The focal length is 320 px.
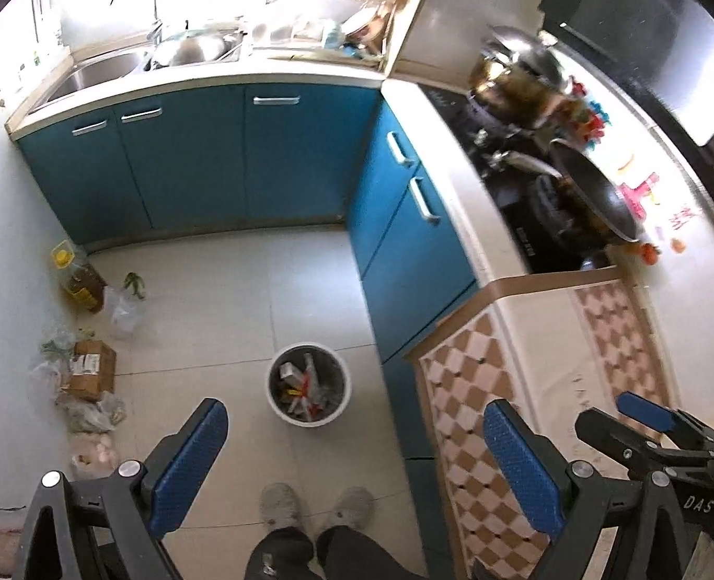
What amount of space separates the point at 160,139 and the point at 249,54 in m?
0.38

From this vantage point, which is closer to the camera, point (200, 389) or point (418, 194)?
point (418, 194)

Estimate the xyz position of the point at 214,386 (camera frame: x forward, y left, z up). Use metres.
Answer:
(1.018, 0.512, -0.342)

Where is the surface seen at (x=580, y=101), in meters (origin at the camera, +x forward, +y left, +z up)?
(0.706, -0.733, 0.629)

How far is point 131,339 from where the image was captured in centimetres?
100.1

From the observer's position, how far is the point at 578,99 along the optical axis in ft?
2.33

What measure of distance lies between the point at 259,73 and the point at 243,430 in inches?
44.27

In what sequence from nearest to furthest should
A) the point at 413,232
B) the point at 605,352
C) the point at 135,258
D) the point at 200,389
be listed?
the point at 605,352
the point at 413,232
the point at 200,389
the point at 135,258

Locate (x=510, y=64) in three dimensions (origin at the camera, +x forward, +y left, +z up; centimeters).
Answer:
(58.3, -38.9, 57.9)

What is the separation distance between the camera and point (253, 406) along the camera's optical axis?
3.344ft

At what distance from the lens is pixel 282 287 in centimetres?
126.7

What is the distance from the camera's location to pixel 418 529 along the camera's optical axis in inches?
35.27

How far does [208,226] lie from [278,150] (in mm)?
512

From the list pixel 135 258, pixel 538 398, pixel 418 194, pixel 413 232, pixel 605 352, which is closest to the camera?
pixel 538 398

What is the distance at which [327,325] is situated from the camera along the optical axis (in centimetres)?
123.6

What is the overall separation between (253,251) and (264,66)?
78.9 centimetres

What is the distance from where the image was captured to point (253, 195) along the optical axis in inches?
44.70

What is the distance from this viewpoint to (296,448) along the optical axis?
984mm

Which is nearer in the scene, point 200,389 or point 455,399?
point 455,399

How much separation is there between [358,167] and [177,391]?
1066mm

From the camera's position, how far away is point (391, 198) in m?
0.90

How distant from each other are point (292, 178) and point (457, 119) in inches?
24.63
